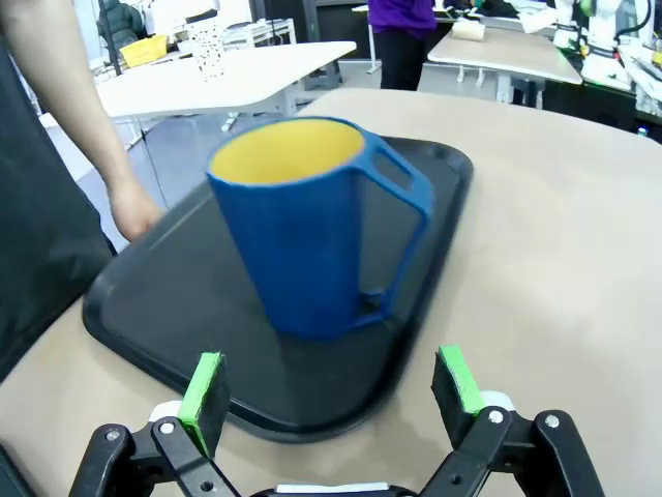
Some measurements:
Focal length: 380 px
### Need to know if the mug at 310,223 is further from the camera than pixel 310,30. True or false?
False

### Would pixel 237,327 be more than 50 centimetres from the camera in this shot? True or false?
False

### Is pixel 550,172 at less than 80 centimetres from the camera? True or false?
True

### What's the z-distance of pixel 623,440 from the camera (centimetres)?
14.5 centimetres

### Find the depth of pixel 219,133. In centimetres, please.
286.7 centimetres

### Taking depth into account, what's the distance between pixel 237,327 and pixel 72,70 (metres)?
0.316 metres

